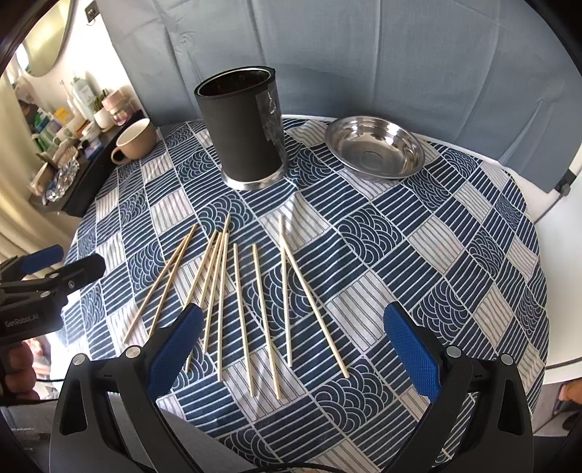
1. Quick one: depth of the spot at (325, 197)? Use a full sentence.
From where the picture was taken, the spot at (325, 197) is about 321 mm away.
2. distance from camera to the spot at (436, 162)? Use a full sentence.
The camera sees the spot at (436, 162) at a depth of 343 mm.
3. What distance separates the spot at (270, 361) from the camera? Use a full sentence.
The distance between the lens and the spot at (270, 361) is 220 mm.
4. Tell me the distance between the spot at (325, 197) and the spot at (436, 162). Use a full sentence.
The spot at (436, 162) lies at a distance from the spot at (325, 197) of about 246 mm.
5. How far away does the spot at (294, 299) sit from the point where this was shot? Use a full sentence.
Seen from the camera, the spot at (294, 299) lies at a depth of 254 mm.
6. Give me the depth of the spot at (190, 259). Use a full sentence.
The spot at (190, 259) is at a depth of 291 mm.
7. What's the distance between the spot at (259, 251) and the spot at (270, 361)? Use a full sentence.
The distance of the spot at (259, 251) from the spot at (270, 361) is about 138 mm.
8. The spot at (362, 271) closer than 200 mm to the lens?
nope
